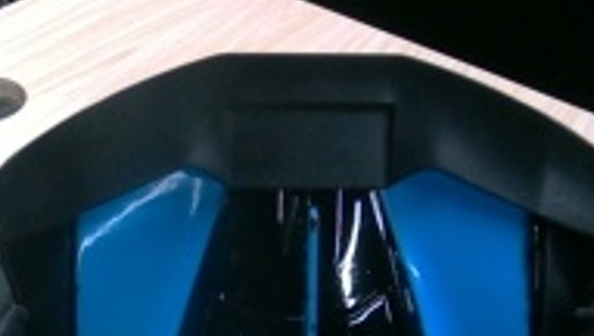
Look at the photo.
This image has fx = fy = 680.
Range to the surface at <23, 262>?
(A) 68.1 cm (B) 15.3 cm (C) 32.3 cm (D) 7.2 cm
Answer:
D
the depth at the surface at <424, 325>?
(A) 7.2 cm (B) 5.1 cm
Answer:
A
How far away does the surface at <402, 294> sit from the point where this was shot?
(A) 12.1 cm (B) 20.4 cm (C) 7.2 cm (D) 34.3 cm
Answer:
C
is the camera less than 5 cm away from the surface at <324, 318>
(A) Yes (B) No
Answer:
B
